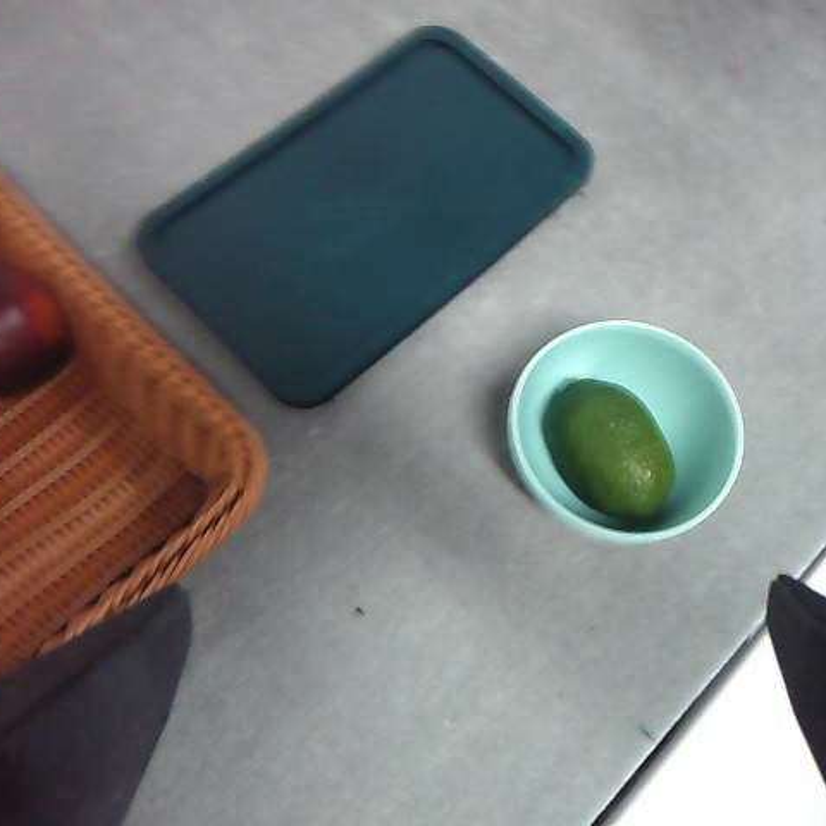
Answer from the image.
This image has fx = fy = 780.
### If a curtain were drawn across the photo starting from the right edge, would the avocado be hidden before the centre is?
Yes

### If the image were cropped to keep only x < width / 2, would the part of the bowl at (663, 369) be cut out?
Yes

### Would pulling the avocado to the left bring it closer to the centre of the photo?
Yes

